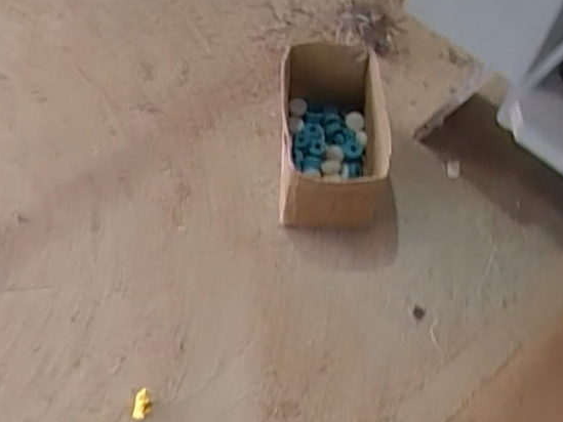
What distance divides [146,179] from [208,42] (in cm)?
36.0

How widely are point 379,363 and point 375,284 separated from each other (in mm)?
130

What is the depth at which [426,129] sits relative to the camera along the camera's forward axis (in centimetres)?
118.0

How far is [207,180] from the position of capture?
1.101 metres

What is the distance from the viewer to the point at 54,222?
3.447 ft

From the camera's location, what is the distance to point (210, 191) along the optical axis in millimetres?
1091

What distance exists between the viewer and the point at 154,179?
1.096 meters

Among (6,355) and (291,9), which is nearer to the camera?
(6,355)

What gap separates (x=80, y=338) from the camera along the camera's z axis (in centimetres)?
95.2

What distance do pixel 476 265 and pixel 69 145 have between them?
747 millimetres

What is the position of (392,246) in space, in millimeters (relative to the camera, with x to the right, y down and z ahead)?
(188, 60, 1044)

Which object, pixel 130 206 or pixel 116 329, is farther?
pixel 130 206

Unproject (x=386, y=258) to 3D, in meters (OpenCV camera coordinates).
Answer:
(0.176, 0.080, 1.037)

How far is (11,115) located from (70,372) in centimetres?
52.3

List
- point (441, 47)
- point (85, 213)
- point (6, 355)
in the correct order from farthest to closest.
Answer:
point (441, 47) → point (85, 213) → point (6, 355)

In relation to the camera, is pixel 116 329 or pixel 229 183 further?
pixel 229 183

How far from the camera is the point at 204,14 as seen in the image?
1.314m

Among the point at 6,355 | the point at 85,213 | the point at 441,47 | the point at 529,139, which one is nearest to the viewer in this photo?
the point at 529,139

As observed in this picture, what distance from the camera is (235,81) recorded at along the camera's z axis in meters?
1.235

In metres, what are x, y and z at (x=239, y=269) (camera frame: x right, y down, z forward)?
(-0.070, 0.098, 1.029)

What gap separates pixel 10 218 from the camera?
1051mm

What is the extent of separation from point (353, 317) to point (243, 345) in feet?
0.598

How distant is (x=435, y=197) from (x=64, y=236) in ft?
2.133
